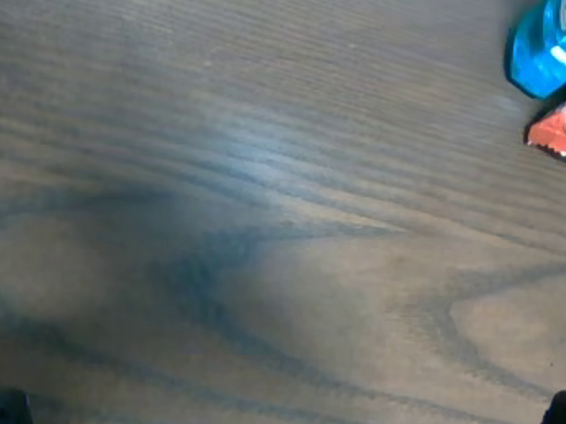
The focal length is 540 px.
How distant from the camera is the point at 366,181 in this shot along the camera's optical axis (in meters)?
0.249

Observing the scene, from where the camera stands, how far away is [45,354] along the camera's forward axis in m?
0.180

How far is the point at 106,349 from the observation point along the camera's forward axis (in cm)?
18.7

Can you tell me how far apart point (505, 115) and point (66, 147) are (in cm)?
22.8

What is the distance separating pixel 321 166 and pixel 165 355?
0.353 feet

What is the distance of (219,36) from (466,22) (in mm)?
153

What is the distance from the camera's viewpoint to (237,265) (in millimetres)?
214

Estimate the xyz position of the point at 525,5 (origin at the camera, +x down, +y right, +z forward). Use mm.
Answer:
(-130, 153, 339)

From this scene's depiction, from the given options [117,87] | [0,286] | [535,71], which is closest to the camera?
[0,286]

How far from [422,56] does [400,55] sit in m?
0.014

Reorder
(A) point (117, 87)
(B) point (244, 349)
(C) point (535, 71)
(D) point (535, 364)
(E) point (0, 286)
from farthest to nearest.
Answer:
(C) point (535, 71)
(D) point (535, 364)
(A) point (117, 87)
(B) point (244, 349)
(E) point (0, 286)

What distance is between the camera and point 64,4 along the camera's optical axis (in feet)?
0.750

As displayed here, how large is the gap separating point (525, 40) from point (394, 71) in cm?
8.5

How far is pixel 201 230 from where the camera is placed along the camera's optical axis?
214 millimetres

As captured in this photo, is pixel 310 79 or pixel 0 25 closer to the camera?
pixel 0 25

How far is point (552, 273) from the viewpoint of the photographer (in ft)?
0.882

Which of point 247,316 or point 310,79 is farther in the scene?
point 310,79

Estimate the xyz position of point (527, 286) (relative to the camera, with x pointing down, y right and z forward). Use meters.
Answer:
(0.037, 0.120, 0.260)

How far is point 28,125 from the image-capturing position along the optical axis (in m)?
0.205

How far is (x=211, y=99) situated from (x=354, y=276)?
0.327 feet

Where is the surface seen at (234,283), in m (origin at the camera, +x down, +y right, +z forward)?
(0.028, -0.019, 0.211)

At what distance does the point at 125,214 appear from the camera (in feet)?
0.675

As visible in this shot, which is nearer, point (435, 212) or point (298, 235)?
point (298, 235)
